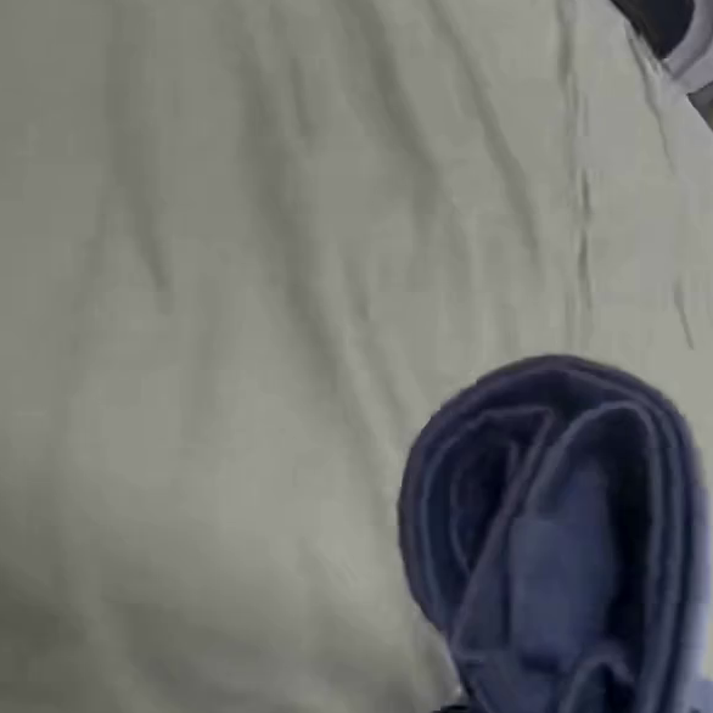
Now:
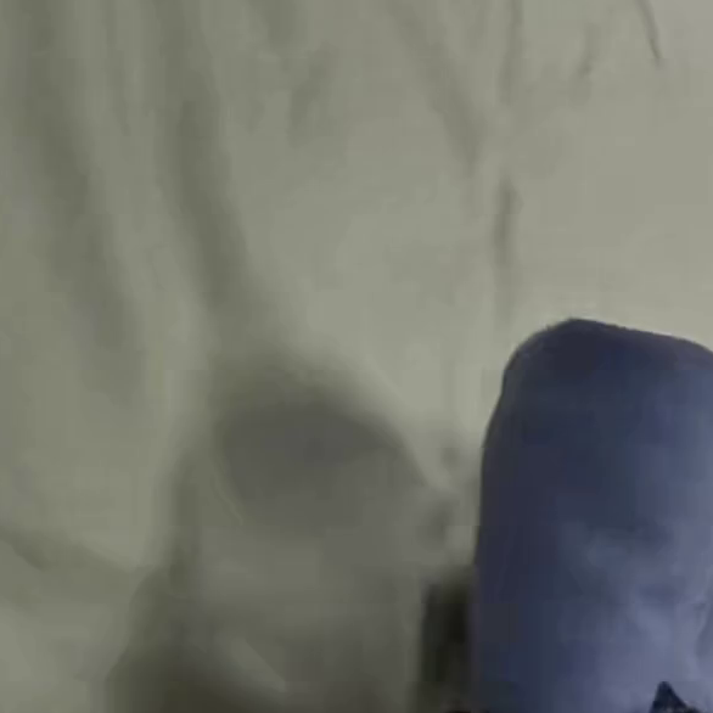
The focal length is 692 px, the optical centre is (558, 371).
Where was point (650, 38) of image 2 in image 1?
[685, 329]
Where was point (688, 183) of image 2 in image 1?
out of view
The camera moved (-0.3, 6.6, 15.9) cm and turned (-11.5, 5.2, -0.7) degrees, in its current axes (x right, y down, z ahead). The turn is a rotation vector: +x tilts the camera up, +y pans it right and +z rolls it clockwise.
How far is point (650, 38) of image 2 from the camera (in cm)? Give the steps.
Same point in image 1: (685, 329)
Lens distortion: too large to triangulate
Depth by eye ~ 41.9 cm
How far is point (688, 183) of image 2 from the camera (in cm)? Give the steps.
Same point in image 1: out of view, so can't triangulate
Depth by eye ~ 40.3 cm
